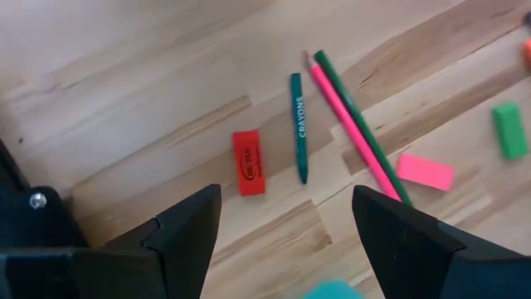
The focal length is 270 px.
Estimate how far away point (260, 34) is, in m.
0.213
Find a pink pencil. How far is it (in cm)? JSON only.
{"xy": [348, 132], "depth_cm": 22.6}
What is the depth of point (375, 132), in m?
0.230
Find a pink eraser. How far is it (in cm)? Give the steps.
Pixel: (425, 173)
Opposite edges: (421, 185), (428, 159)
Apparent size = √((428 - 421)² + (185 - 159)²) = 27 px
Actual size ≈ 2.4 cm
Depth = focal length · actual size / apparent size = 270 · 2.4 / 27 = 24.0 cm
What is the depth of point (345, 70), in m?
0.224
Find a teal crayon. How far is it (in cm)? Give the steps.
Pixel: (299, 125)
Opposite edges: (295, 73), (304, 184)
Apparent size = √((304 - 295)² + (184 - 73)²) = 111 px
Actual size ≈ 9.0 cm
Depth = focal length · actual size / apparent size = 270 · 9.0 / 111 = 21.9 cm
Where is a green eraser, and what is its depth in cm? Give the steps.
Pixel: (507, 131)
Opposite edges: (503, 103), (516, 158)
Apparent size = √((516 - 503)² + (158 - 103)²) = 57 px
Actual size ≈ 5.1 cm
Depth = focal length · actual size / apparent size = 270 · 5.1 / 57 = 24.2 cm
